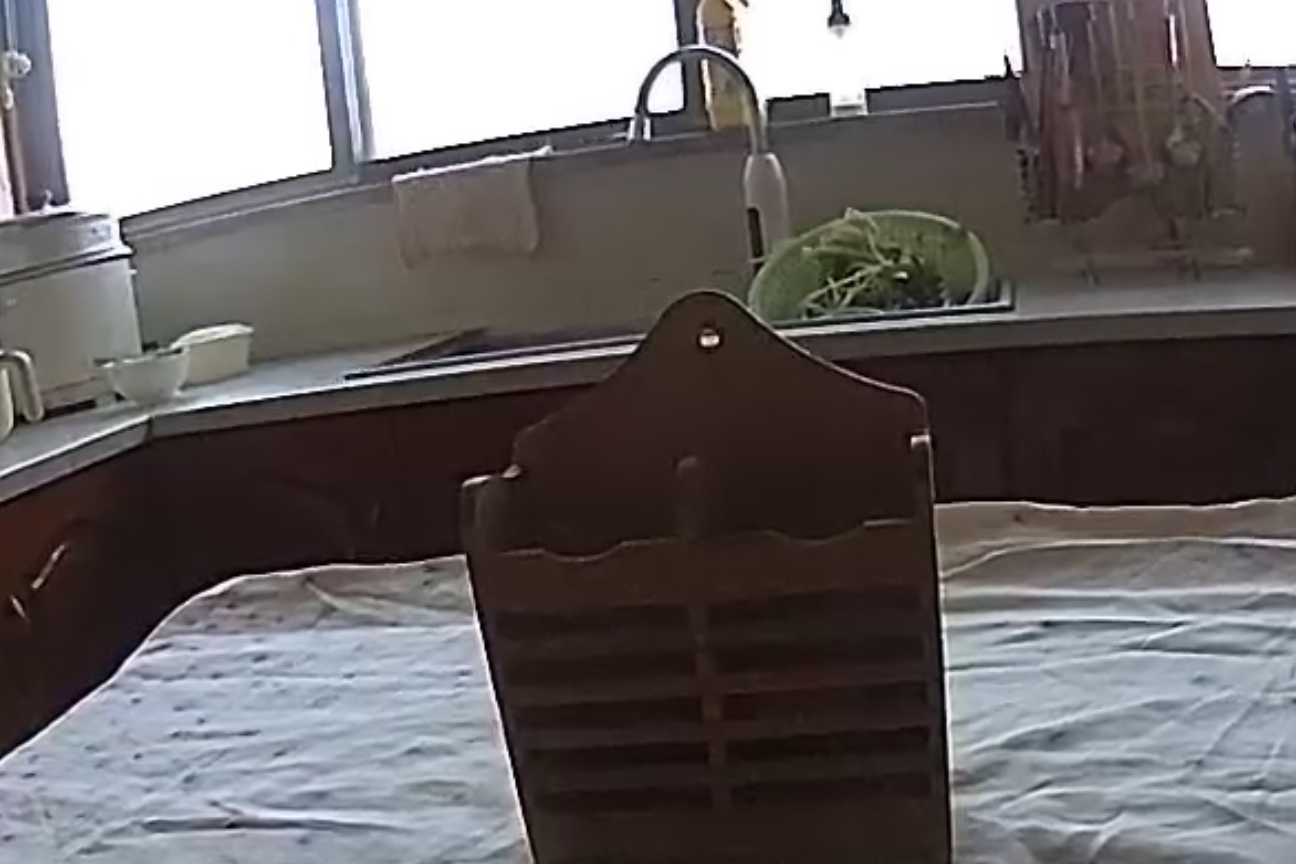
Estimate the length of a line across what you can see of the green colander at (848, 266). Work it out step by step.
Real span ≈ 30.8 cm
Opposite edges: (757, 275), (989, 253)
Apparent span = √((989 − 757)² + (275 − 253)²) = 233 px
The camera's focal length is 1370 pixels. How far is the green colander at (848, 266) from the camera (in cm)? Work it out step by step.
Depth = focal length × real span / apparent span = 1370 × 30.8 / 233 = 181.1 cm
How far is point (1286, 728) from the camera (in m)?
0.507
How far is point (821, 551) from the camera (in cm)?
41.5
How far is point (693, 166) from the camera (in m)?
1.937
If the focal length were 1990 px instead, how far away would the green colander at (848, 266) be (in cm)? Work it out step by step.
Depth = focal length × real span / apparent span = 1990 × 30.8 / 233 = 263.1 cm
